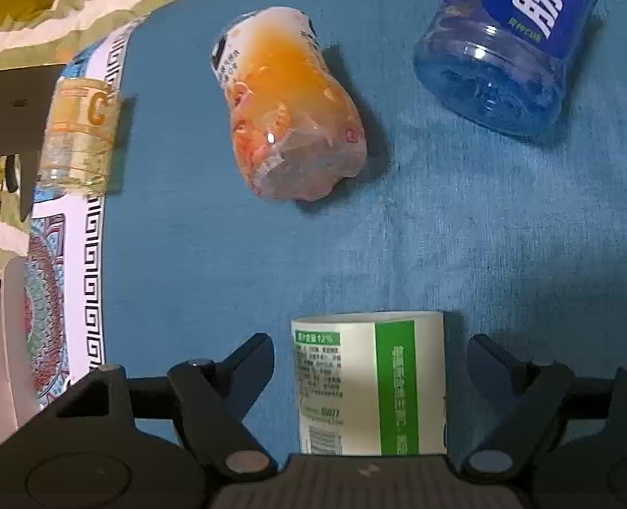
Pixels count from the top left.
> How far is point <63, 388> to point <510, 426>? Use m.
Close to 0.383 m.
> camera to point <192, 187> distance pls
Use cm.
Close to 25.4 cm.
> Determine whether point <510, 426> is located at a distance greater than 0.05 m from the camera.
Yes.
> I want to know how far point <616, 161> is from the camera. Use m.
Roughly 0.149 m from the viewpoint.
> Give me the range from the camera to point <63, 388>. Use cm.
The camera is 31.9 cm from point <63, 388>.
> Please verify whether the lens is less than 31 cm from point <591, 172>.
Yes.
